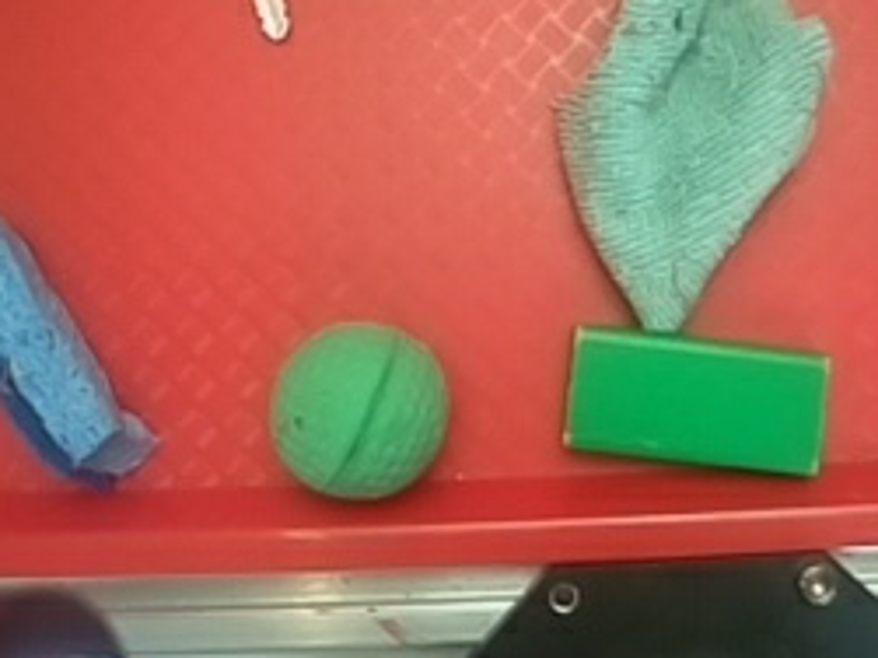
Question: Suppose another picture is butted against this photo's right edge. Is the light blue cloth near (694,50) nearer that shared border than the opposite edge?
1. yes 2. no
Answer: 1

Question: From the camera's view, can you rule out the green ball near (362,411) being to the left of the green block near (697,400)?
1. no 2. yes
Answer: 1

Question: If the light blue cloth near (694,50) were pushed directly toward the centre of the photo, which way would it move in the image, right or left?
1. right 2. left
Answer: 2

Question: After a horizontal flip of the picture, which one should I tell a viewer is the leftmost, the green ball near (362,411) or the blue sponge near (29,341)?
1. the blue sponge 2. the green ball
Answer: 2

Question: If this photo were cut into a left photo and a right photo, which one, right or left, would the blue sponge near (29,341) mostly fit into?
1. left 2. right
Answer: 1

